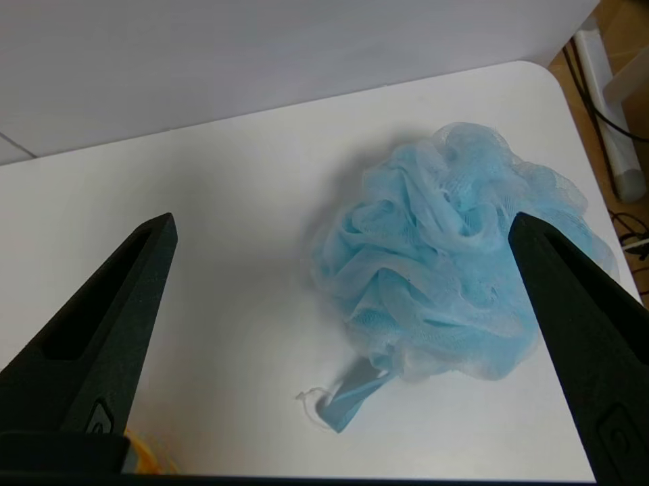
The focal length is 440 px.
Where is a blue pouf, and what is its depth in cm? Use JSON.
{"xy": [449, 263], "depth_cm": 18.7}
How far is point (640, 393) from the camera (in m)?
0.068
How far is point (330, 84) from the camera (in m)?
0.318
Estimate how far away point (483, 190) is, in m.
0.195
